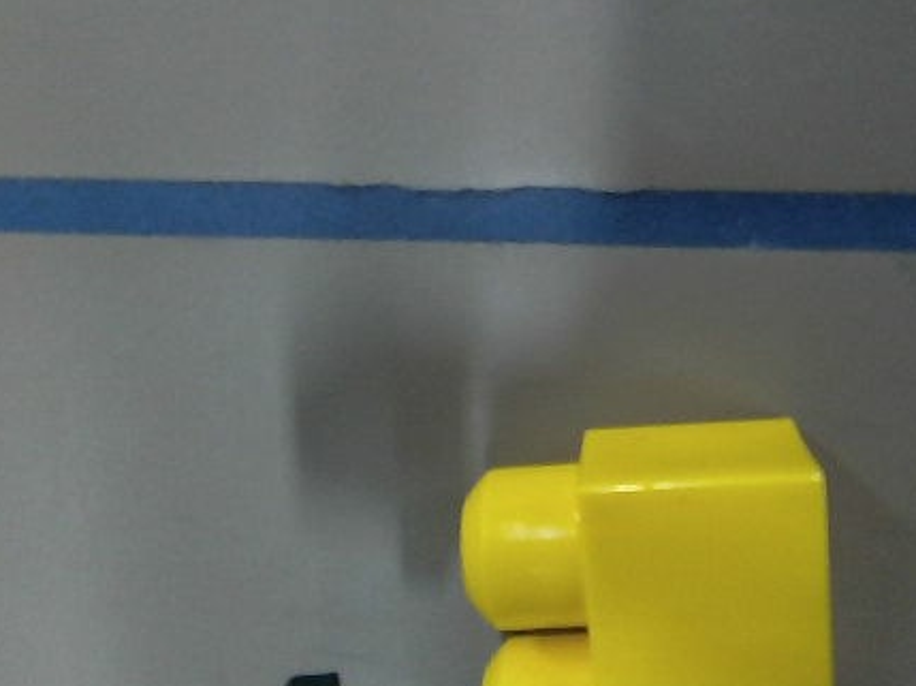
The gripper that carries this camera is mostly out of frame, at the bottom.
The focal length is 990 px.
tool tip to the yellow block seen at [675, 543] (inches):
1
